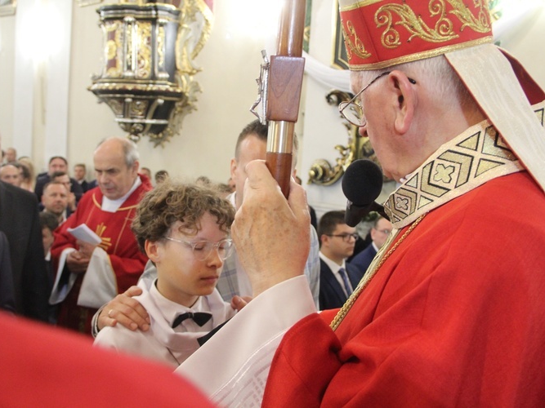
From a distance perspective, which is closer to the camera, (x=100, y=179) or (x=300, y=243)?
(x=300, y=243)

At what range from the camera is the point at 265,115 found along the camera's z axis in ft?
4.99

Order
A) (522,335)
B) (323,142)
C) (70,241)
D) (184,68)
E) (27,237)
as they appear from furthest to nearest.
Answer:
1. (184,68)
2. (323,142)
3. (70,241)
4. (27,237)
5. (522,335)

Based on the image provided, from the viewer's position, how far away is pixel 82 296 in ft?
12.6

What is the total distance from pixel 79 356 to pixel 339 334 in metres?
1.11

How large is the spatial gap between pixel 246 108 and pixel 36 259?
5.27m

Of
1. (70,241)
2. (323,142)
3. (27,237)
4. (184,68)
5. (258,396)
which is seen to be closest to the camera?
(258,396)

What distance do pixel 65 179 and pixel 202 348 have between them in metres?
5.28

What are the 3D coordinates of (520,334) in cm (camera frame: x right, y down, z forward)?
(42, 22, 113)

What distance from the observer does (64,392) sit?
38cm

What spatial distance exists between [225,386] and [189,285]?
77 cm

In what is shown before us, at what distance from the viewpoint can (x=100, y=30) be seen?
10.5 metres

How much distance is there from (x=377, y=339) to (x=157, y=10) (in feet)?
26.0

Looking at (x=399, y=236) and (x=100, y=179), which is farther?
(x=100, y=179)

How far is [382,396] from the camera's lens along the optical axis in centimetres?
114

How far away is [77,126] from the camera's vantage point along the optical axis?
10928 mm

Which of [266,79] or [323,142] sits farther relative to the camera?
[323,142]

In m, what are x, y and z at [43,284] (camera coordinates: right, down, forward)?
(-1.26, 0.44, 3.66)

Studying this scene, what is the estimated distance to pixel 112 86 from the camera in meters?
8.67

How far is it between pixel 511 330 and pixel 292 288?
0.46 m

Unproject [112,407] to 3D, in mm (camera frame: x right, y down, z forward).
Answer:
(-92, 118, 384)

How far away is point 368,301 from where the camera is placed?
1.36 meters

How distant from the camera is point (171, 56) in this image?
8.71 metres
